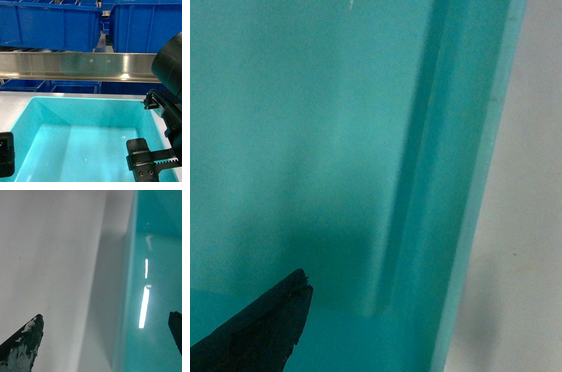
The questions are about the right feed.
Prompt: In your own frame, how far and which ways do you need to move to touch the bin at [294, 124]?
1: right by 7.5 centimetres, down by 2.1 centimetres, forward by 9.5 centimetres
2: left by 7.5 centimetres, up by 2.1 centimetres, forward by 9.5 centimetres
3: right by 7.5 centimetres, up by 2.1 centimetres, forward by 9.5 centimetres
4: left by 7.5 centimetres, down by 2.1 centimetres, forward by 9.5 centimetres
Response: 2

